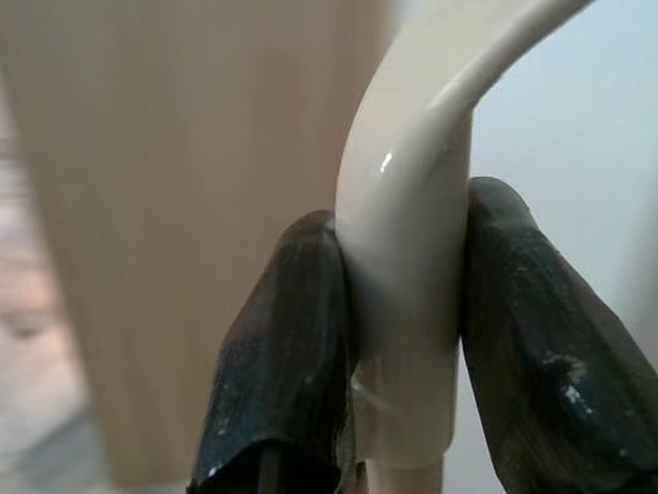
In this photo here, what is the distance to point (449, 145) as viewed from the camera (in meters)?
0.065

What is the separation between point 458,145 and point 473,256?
0.060ft

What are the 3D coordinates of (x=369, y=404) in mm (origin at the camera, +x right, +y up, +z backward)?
(7, -27, -87)

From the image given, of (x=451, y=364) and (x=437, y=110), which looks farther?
(x=451, y=364)

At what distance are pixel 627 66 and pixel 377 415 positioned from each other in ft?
0.829

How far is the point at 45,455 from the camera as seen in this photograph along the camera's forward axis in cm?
94.2

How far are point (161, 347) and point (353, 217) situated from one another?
75.6cm

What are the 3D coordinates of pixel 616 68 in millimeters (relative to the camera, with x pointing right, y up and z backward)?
(154, 95, -260)

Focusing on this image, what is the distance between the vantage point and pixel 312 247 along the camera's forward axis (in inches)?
2.88

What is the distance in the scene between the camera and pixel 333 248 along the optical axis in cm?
7.4

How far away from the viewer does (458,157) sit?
2.68 inches

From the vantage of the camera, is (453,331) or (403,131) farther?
(453,331)

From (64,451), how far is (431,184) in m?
1.087

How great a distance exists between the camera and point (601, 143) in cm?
27.5

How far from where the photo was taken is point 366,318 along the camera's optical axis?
0.077m

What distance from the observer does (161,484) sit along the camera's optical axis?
34.69 inches

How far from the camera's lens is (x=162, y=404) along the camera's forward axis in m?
0.804

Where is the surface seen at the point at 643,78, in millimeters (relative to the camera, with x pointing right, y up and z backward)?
(159, 85, -245)

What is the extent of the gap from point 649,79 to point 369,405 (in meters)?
0.243
